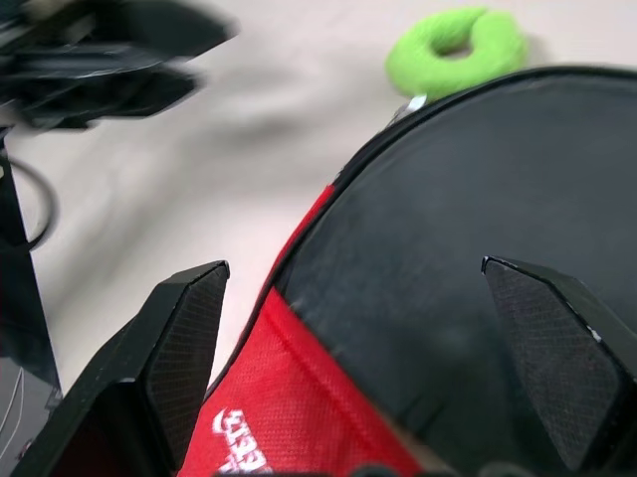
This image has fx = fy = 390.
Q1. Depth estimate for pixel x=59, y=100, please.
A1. 17.4 centimetres

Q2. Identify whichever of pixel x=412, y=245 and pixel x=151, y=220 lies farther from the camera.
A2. Pixel x=151, y=220

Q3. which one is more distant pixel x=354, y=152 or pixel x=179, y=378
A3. Pixel x=354, y=152

